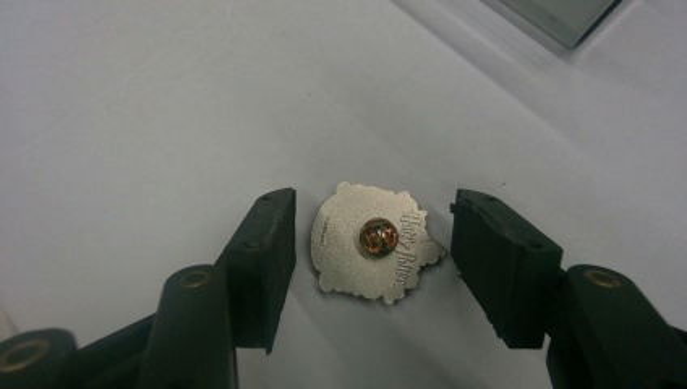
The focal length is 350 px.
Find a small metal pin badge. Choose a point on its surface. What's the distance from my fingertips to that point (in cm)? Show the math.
Where the fingertips would meet: pixel (370, 214), depth ≈ 11.2 cm
Small metal pin badge: pixel (373, 242), depth ≈ 10.5 cm
Forward = object depth − fingertip depth = 10.5 − 11.2 = -0.7 cm
Right of the fingertips ≈ 0.0 cm
Down from the fingertips ≈ 0.8 cm
Total distance = √(forward² + right² + down²) = √((-0.7)² + 0.0² + 0.8²) = 1.1 cm
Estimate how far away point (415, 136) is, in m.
0.122
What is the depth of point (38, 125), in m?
0.126
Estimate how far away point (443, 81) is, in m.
0.128
